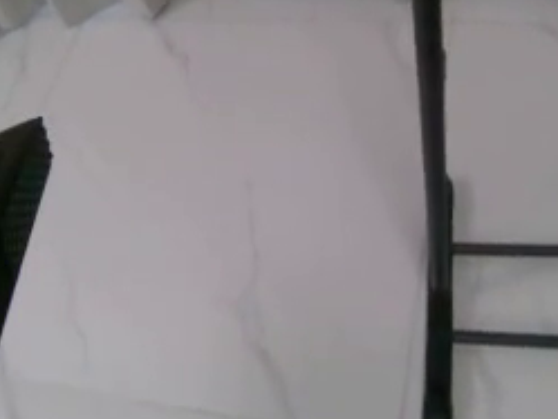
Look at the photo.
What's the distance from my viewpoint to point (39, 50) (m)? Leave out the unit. 1.56
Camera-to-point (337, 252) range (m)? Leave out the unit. 1.19
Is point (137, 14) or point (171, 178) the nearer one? point (171, 178)
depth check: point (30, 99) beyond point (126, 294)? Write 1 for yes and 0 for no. 1
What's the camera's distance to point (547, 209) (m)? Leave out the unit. 1.17
